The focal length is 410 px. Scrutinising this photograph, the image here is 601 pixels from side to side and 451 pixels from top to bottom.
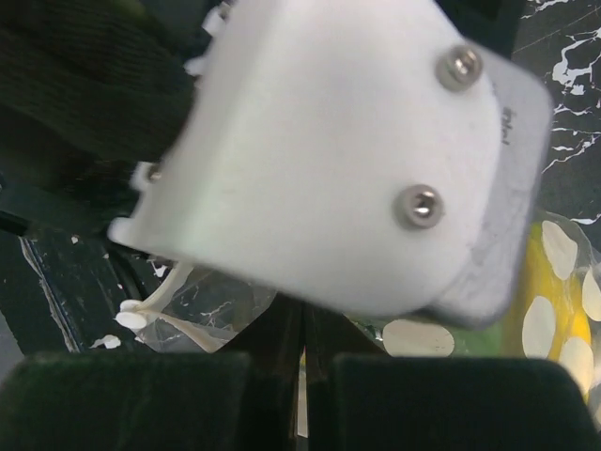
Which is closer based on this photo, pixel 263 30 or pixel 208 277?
pixel 263 30

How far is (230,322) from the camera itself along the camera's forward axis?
32.1 cm

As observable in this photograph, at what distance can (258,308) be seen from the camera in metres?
0.312

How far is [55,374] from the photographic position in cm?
3.3

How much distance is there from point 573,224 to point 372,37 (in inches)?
10.80

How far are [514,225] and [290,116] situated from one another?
32 millimetres

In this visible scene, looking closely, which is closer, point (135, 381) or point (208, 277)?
point (135, 381)

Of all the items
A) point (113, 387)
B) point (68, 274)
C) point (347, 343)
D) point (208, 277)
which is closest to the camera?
point (113, 387)

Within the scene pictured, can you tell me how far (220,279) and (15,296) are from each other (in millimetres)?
188

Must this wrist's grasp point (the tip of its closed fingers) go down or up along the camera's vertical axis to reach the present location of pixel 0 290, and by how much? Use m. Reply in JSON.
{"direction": "down", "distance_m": 0.037}

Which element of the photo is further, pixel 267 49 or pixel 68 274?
pixel 68 274

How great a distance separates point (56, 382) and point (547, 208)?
295 millimetres

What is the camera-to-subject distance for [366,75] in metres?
0.049

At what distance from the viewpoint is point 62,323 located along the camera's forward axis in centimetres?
34.8

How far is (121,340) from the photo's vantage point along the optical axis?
34.5cm

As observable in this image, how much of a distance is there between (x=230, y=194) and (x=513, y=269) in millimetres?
38

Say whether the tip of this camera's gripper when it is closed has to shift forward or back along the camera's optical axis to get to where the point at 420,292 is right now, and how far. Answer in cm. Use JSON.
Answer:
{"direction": "back", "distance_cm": 9.8}

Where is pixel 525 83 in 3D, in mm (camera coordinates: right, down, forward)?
(31, -19, 55)

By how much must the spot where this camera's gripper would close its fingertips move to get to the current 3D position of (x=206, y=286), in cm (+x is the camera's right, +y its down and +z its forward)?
(-6.9, 2.8, 16.9)

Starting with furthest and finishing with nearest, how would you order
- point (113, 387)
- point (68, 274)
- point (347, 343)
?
point (68, 274)
point (347, 343)
point (113, 387)

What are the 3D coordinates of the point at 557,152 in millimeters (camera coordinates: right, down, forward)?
(165, -47, 256)

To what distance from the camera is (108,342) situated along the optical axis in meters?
0.347

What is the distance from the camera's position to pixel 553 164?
0.257m

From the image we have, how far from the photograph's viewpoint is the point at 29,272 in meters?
0.344

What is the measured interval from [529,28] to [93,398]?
296 mm

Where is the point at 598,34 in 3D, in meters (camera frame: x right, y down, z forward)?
(0.179, -0.115, 0.239)

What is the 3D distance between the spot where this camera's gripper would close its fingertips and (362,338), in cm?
6.5
